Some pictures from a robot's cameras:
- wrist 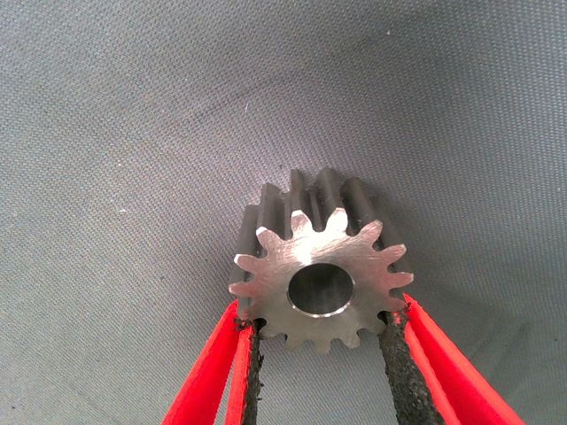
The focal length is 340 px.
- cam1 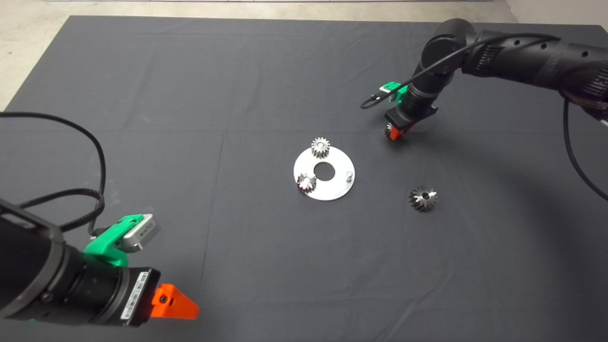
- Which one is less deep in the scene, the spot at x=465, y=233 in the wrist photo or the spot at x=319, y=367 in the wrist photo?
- Depth-wise, of the spot at x=465, y=233 in the wrist photo and the spot at x=319, y=367 in the wrist photo, the nearer is the spot at x=465, y=233 in the wrist photo.
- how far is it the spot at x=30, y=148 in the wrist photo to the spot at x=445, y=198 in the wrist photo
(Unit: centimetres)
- The real-world distance between the spot at x=30, y=148 in the wrist photo and the spot at x=445, y=198 in the wrist photo is approximately 11.4 cm.
